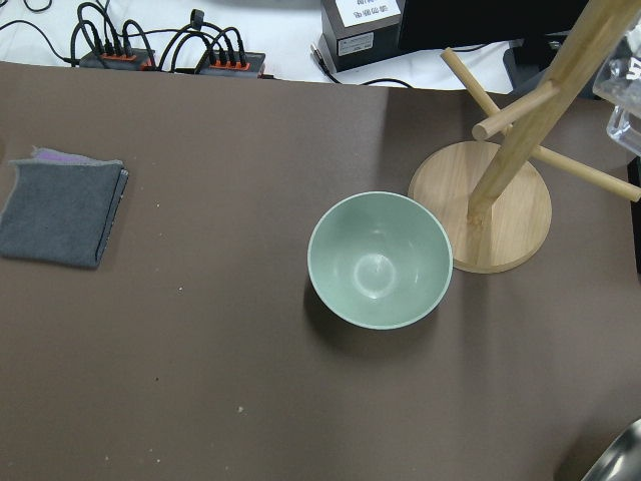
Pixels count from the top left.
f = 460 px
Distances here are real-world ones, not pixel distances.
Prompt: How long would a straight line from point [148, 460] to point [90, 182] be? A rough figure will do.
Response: 30 centimetres

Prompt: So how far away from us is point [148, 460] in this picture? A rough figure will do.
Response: 44 centimetres

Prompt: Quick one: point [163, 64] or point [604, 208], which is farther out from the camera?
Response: point [163, 64]

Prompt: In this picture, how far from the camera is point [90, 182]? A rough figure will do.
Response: 52 centimetres

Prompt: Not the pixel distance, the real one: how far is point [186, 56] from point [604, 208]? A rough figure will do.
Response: 58 centimetres

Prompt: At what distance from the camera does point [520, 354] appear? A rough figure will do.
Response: 45 centimetres

